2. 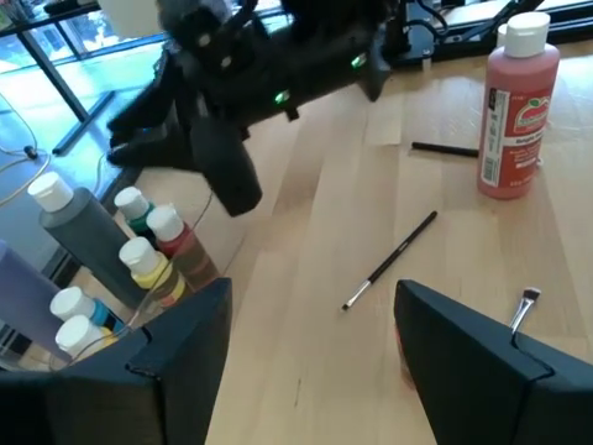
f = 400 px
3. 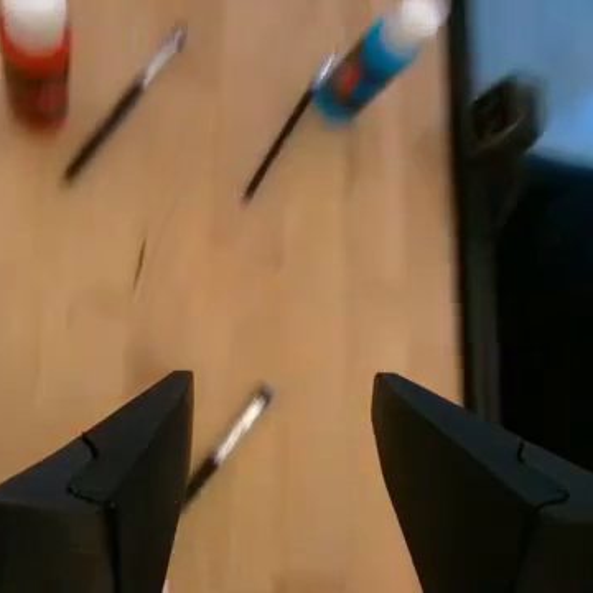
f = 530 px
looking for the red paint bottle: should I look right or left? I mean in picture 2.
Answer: left
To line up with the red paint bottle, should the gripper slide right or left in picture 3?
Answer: left
